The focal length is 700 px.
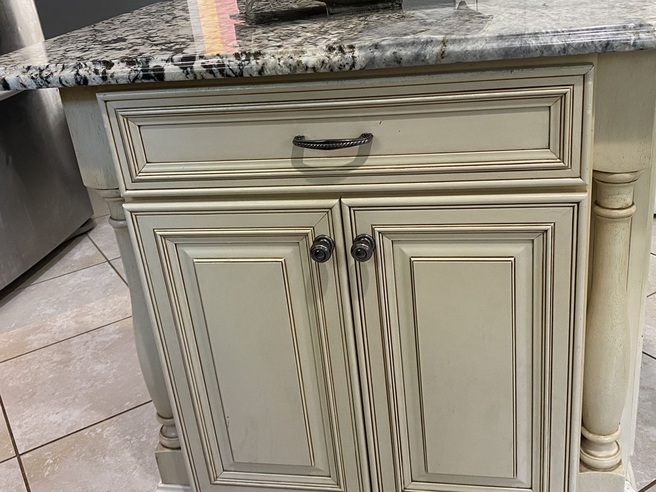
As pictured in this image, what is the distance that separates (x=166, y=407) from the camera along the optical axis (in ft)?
4.41

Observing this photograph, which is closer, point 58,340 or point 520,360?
point 520,360

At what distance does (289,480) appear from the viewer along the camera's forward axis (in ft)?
4.18

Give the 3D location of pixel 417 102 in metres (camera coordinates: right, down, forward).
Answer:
(0.12, -0.19, 0.92)

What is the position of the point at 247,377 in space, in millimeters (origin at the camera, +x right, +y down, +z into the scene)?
(-136, 224, 1190)

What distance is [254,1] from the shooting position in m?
1.15

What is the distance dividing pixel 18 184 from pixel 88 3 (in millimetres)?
1640

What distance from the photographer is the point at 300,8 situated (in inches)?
48.4

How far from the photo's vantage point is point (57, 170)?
2.77 metres

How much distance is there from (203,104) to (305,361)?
1.46 ft

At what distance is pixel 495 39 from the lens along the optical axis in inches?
33.2

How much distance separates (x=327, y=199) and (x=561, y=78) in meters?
0.36

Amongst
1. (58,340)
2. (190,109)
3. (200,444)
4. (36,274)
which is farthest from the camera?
(36,274)

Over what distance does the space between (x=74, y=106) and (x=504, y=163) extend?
2.10ft

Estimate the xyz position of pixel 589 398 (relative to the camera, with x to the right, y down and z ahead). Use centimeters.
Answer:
(43, 25, 114)

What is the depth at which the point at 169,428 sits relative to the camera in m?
1.37

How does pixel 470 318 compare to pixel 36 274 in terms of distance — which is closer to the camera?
pixel 470 318

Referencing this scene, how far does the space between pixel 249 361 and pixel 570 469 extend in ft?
1.82

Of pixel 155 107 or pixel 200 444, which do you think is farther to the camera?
pixel 200 444

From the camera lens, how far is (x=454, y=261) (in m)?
1.02

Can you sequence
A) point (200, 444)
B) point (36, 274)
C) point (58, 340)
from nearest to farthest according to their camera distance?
point (200, 444), point (58, 340), point (36, 274)

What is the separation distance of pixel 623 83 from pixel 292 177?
466 millimetres

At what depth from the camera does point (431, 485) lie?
122 cm
